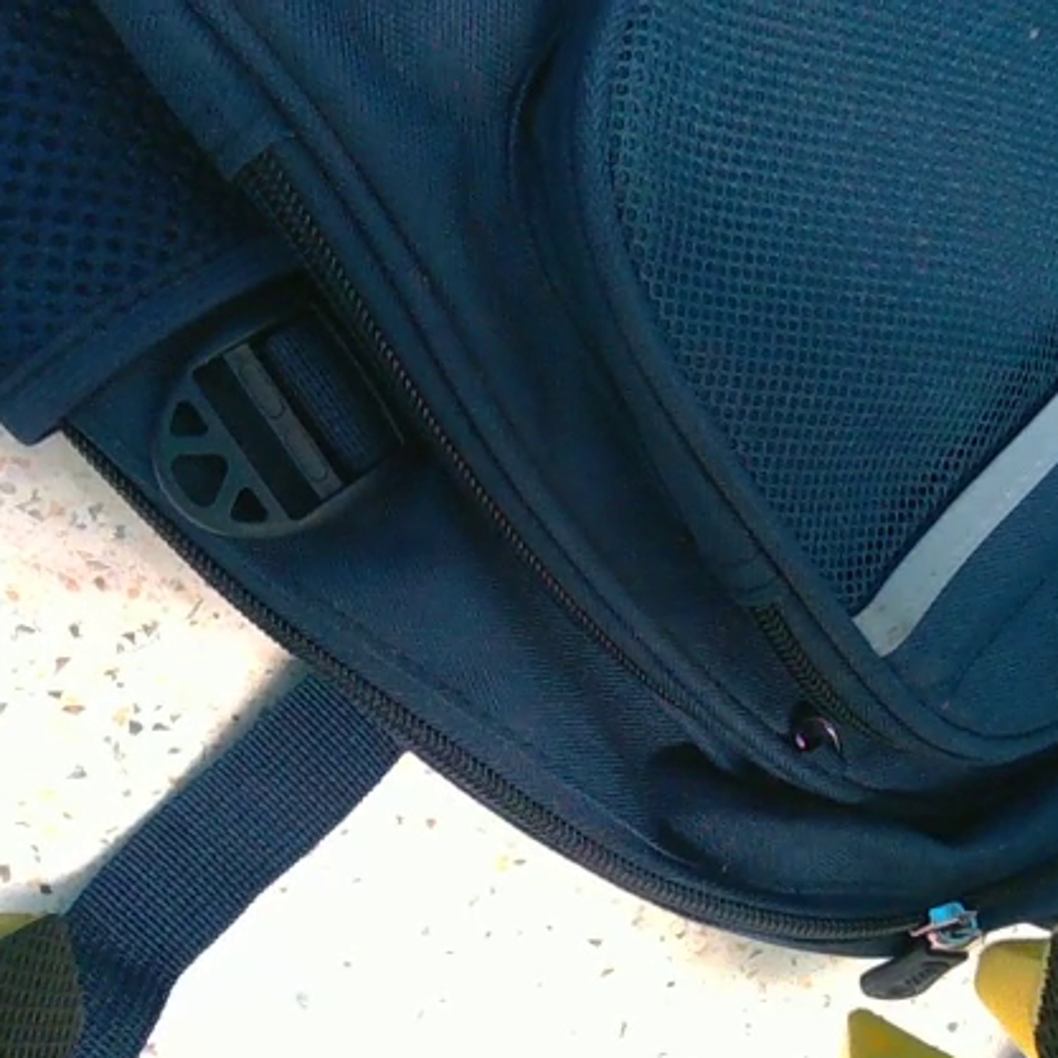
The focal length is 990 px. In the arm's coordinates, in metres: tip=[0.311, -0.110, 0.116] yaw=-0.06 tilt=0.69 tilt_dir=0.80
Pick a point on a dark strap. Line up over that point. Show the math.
Dark strap: pixel (204, 889)
Where the gripper would land: (294, 806)
Offset right in the image ≈ -0.015 m
Offset up in the image ≈ -0.014 m
Image right, in the arm's axes = (cos(yaw), sin(yaw)) = (cos(-0.06), sin(-0.06)) = (0.998, -0.060)
Image up, in the arm's axes = (-sin(yaw), cos(yaw)) = (0.060, 0.998)
Move = offset right * image right + offset up * image up = -0.015 * (0.998, -0.060) + (-0.014) * (0.060, 0.998) = (-0.016, -0.013) m
New position = tip + move = (0.311, -0.110) + (-0.016, -0.013) = (0.295, -0.123) m
Distance to move = sqrt((-0.016)^2 + (-0.013)^2) = 0.021 m
Already lined up (within 0.02 m)? 0.021 >= 0.02, so no
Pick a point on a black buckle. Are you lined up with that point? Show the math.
Black buckle: pixel (242, 445)
Where the gripper would land: (294, 806)
Offset right in the image ≈ -0.016 m
Offset up in the image ≈ 0.059 m
Image right, in the arm's axes = (cos(yaw), sin(yaw)) = (cos(-0.06), sin(-0.06)) = (0.998, -0.060)
Image up, in the arm's axes = (-sin(yaw), cos(yaw)) = (0.060, 0.998)
Move = offset right * image right + offset up * image up = -0.016 * (0.998, -0.060) + 0.059 * (0.060, 0.998) = (-0.012, 0.060) m
New position = tip + move = (0.311, -0.110) + (-0.012, 0.060) = (0.299, -0.050) m
Distance to move = sqrt((-0.012)^2 + 0.060^2) = 0.061 m
Lined up (within 0.02 m)? 0.061 >= 0.02, so no
